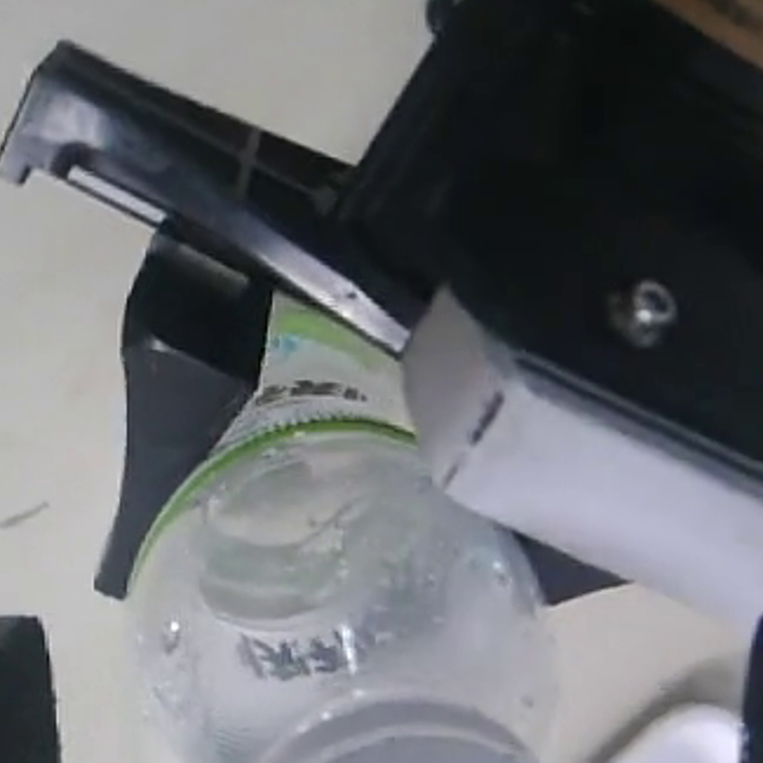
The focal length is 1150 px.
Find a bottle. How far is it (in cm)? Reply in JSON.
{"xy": [343, 682], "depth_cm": 14.0}
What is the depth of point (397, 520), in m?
0.167
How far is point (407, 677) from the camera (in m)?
0.142
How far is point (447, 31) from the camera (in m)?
0.173
